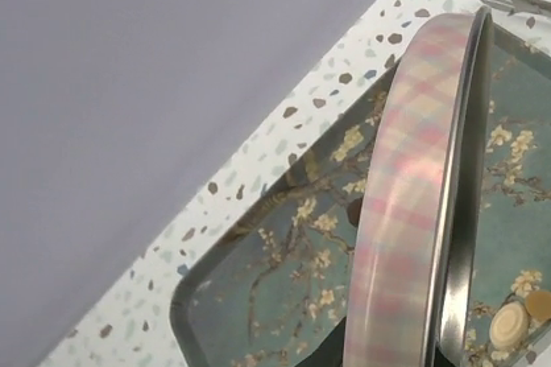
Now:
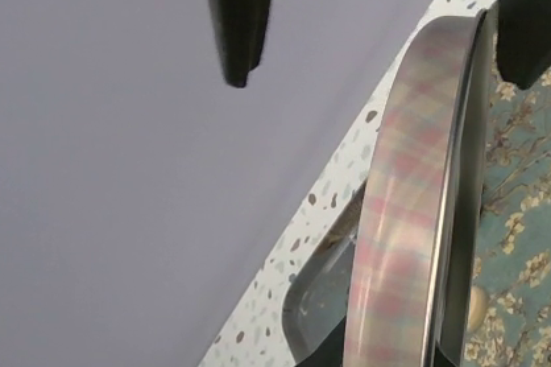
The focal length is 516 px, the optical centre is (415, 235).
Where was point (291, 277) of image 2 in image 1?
[182, 269]
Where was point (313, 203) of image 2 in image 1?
[213, 193]
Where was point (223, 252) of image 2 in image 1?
[95, 235]
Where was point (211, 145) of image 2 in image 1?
[106, 113]
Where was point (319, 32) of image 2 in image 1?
[248, 17]
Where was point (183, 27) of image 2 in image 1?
out of view
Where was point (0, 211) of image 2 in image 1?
out of view
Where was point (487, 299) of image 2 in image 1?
hidden
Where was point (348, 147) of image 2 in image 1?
[260, 139]
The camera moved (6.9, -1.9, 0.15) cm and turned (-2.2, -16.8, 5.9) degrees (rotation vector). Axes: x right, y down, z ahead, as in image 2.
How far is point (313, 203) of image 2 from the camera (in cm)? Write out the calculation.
In image 1: (213, 193)
Lens distortion: small
Corrected for the turn = (213, 193) rotated by (2.2, 16.8, -5.9) degrees = (369, 189)
Disparity in x = 369 - 313 = 56 px
Pixels from centre = 369 - 415 = -46 px
Depth = (focal length · move right - pixels from centre · move ahead) / disparity = (516 · 6.9 - (-46) · 0.15) / 56 = (3560.4 - (-6.9)) / 56 = 3567.3 / 56 = 63.7 cm
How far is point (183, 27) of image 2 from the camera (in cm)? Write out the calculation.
In image 1: out of view, so can't triangulate
Depth by eye ≈ 51.2 cm
